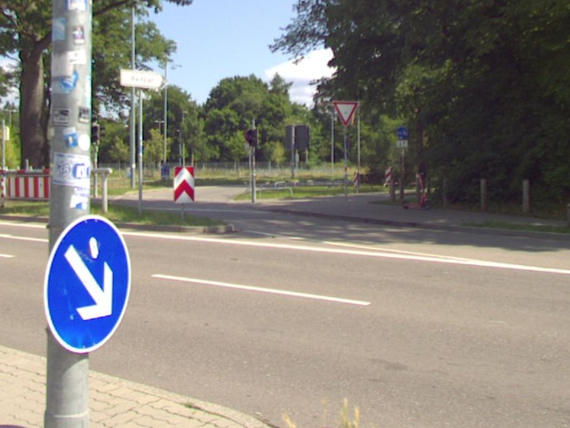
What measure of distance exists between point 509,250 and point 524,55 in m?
12.2

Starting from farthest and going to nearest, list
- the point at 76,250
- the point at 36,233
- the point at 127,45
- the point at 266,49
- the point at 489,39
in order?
the point at 127,45 → the point at 266,49 → the point at 489,39 → the point at 36,233 → the point at 76,250

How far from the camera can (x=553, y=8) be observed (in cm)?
2050

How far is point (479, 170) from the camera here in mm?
23943

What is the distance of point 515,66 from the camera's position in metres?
24.5

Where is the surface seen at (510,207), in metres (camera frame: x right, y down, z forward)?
(6.51, -0.23, 23.35)

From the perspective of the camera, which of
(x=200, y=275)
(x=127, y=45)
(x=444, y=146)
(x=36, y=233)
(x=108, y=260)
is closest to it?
(x=200, y=275)

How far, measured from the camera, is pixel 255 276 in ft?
31.6

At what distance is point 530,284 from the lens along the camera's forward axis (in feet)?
30.8

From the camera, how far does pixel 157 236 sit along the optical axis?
15.6 metres

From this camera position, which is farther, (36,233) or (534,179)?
(534,179)

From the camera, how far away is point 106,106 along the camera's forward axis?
50616mm

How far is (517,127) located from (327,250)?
42.0 ft

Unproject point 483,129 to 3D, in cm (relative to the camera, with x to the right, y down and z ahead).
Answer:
(625, -266, 2518)

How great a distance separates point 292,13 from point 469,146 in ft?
22.4

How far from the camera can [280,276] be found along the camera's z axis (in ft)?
32.4

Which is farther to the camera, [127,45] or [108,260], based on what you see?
[127,45]

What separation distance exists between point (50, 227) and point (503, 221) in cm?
1169

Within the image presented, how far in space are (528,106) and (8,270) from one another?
17.2m

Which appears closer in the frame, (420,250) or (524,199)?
(420,250)

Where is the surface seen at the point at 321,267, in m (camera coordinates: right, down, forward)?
(0.47, 0.70, 10.77)

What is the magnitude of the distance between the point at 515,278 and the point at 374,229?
10101 mm

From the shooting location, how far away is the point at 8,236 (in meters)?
15.8
